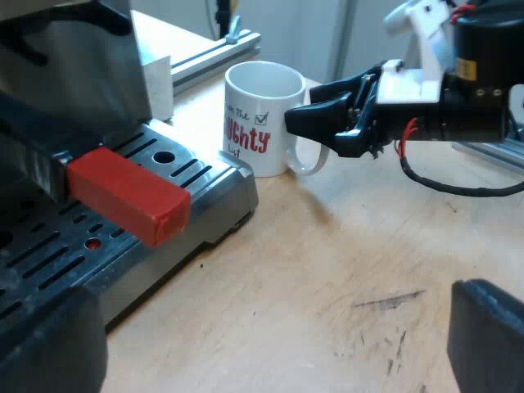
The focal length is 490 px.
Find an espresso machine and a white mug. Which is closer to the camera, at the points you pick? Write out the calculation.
Espresso machine: pixel (110, 204), depth ≈ 19.0 cm
White mug: pixel (268, 147), depth ≈ 50.3 cm
Depths: 19.0 < 50.3
Closer: espresso machine
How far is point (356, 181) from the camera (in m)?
0.54
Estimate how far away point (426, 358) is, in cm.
37.5
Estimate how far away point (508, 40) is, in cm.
33.2
